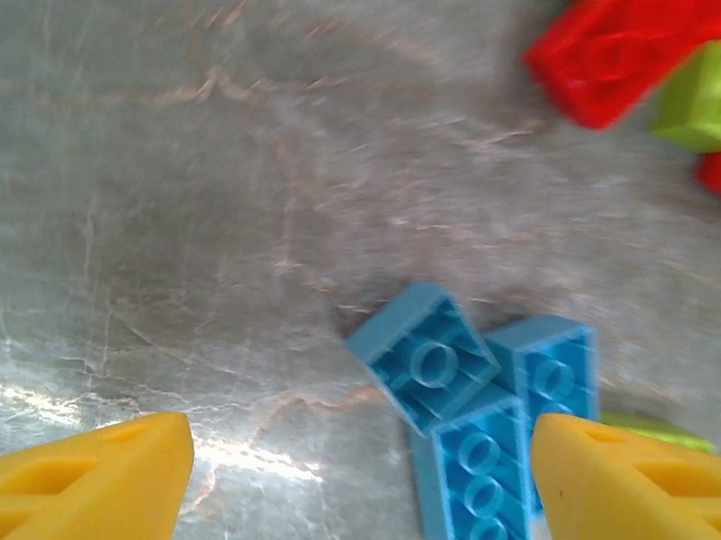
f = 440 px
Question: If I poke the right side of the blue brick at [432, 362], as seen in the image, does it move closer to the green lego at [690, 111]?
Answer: no

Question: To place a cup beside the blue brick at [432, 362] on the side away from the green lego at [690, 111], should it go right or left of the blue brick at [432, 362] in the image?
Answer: left

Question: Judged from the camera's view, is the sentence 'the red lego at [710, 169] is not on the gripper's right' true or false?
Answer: false

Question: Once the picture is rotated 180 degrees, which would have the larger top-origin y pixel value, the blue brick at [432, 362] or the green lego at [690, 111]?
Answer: the green lego

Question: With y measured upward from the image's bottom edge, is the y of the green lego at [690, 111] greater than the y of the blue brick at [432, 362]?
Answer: yes

